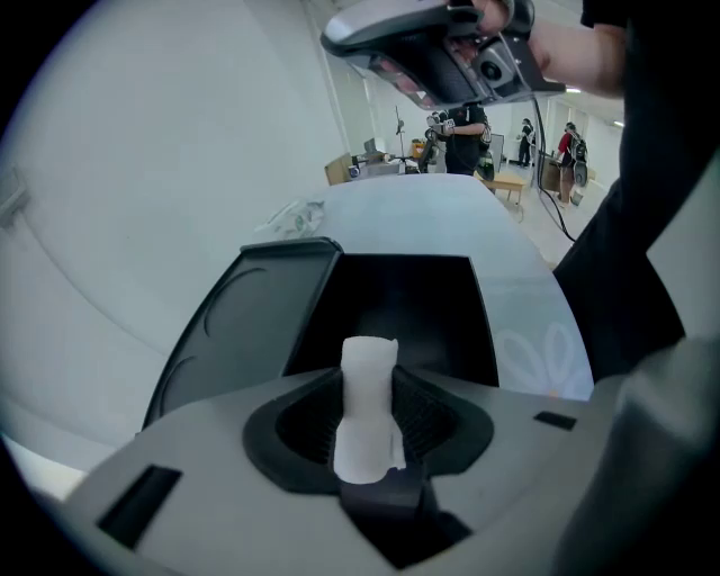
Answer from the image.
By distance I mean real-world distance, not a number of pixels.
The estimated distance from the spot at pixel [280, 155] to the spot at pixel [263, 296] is 874 mm.
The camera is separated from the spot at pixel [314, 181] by 949 mm.
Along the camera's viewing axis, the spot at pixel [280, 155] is 649 mm out.
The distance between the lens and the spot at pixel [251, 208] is 547 mm.
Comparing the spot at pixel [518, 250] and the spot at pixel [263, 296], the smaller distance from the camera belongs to the spot at pixel [263, 296].
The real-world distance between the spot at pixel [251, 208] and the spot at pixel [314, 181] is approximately 557 mm.
